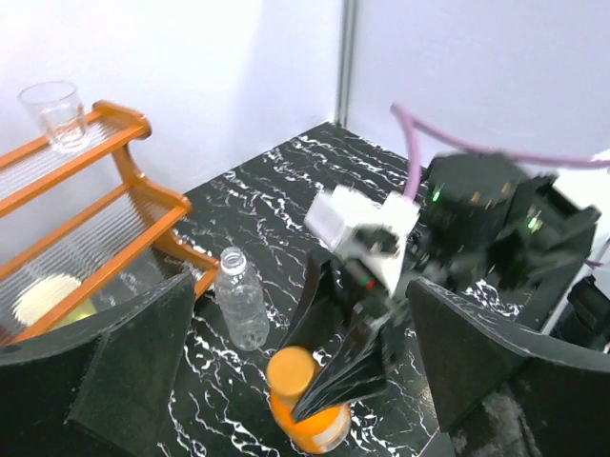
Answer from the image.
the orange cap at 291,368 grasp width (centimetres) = 3.7
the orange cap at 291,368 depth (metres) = 0.292
